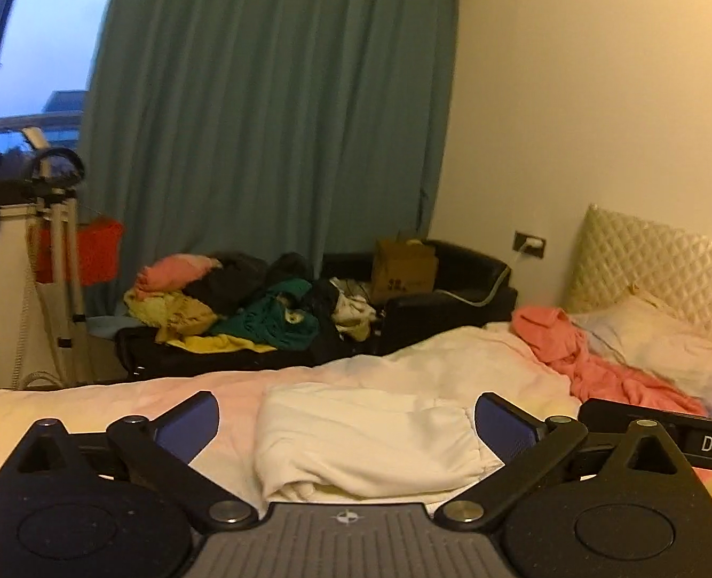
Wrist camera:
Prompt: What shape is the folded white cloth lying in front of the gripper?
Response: It is roughly rectangular.

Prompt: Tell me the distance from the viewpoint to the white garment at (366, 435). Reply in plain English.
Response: Measured from the camera, the white garment at (366, 435) is 24.9 inches away.

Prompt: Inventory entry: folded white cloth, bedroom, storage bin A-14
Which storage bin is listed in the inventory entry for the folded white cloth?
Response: Bin A-14

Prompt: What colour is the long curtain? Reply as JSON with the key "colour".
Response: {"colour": "teal blue"}

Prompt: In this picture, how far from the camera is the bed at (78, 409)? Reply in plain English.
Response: The bed at (78, 409) lies at roughly 20.9 inches from the camera.

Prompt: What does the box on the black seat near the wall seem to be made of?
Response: Brown cardboard

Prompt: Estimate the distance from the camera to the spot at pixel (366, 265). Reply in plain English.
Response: The spot at pixel (366, 265) sits 77.9 inches from the camera.

